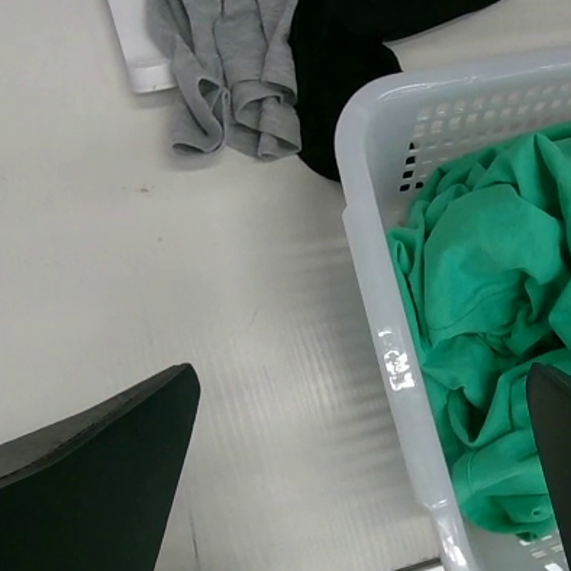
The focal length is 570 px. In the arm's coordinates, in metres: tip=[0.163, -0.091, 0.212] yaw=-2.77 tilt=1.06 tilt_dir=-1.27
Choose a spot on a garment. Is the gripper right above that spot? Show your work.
Garment: pixel (221, 6)
Spot straight below the gripper: (326, 393)
Offset right in the image ≈ -0.071 m
Offset up in the image ≈ 0.243 m
Image right, in the arm's axes = (cos(yaw), sin(yaw)) = (cos(-2.77), sin(-2.77)) = (-0.932, -0.363)
Image up, in the arm's axes = (-sin(yaw), cos(yaw)) = (0.363, -0.932)
Move = offset right * image right + offset up * image up = -0.071 * (-0.932, -0.363) + 0.243 * (0.363, -0.932) = (0.154, -0.201) m
Goal = tip + move = (0.163, -0.091) + (0.154, -0.201) = (0.317, -0.292) m
Distance to move = sqrt(0.154^2 + (-0.201)^2) = 0.253 m
Lined up (within 0.02 m)? 0.253 >= 0.02, so no
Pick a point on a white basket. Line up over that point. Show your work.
White basket: pixel (410, 122)
Spot straight below the gripper: (326, 393)
Offset right in the image ≈ 0.040 m
Offset up in the image ≈ 0.140 m
Image right, in the arm's axes = (cos(yaw), sin(yaw)) = (cos(-2.77), sin(-2.77)) = (-0.932, -0.363)
Image up, in the arm's axes = (-sin(yaw), cos(yaw)) = (0.363, -0.932)
Move = offset right * image right + offset up * image up = 0.040 * (-0.932, -0.363) + 0.140 * (0.363, -0.932) = (0.014, -0.145) m
Goal = tip + move = (0.163, -0.091) + (0.014, -0.145) = (0.177, -0.236) m
Distance to move = sqrt(0.014^2 + (-0.145)^2) = 0.146 m
Lined up to begin with (within 0.02 m)? 0.146 >= 0.02, so no
